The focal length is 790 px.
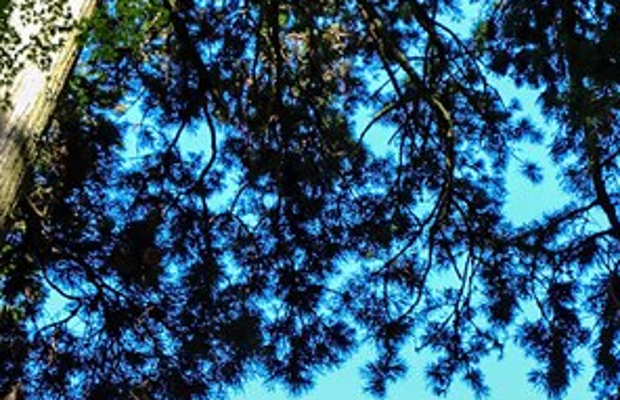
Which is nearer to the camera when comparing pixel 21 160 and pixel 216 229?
pixel 21 160

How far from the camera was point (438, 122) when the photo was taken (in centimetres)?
629

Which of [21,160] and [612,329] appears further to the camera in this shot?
[612,329]

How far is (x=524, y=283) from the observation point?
5897 millimetres

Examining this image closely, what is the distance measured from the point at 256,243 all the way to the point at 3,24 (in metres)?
4.03

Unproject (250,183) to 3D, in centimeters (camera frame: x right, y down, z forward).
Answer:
(-47, -13, 618)

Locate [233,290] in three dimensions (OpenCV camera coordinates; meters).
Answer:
(-0.59, 0.69, 5.98)

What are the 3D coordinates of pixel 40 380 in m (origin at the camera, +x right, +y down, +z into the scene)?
(-2.00, 1.34, 5.61)

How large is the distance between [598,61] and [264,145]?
8.14ft

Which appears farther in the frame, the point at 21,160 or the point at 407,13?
the point at 407,13

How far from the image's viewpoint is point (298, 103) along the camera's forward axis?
6.38 m

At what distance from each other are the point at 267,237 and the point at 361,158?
3.19 feet

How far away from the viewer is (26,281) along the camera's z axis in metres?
5.55

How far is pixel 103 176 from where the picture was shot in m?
5.79

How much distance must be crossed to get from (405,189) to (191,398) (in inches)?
91.2

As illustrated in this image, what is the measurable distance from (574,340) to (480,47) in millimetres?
2269

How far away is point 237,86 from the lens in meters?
6.36

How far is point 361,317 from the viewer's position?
604 cm

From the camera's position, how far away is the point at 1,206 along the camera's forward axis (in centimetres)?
238

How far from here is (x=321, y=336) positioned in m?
5.96

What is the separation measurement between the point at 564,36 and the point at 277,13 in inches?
81.7
